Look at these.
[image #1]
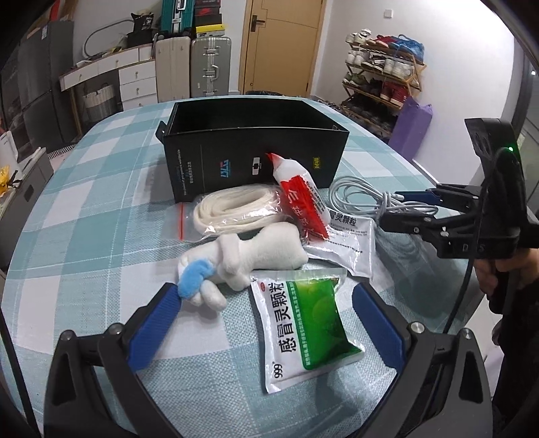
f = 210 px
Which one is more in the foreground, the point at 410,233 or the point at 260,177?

The point at 410,233

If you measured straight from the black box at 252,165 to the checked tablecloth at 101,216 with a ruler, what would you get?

168 millimetres

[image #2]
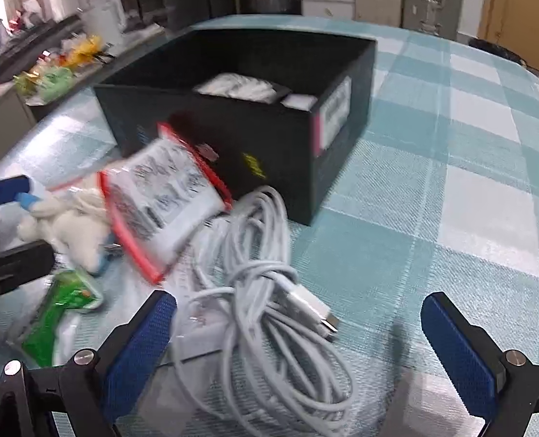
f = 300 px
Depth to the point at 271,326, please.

121 millimetres

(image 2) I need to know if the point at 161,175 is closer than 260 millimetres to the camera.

Yep

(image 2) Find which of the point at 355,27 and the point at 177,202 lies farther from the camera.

The point at 355,27

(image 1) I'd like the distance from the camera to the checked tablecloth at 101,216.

165 millimetres

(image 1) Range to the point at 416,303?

140 millimetres

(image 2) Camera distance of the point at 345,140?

177 millimetres

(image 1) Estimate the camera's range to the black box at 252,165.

183 millimetres

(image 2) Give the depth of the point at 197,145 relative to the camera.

165 millimetres

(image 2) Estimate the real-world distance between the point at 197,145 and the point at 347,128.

91 millimetres

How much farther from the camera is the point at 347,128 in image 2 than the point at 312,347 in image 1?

69 millimetres

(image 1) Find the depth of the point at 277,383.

95 millimetres

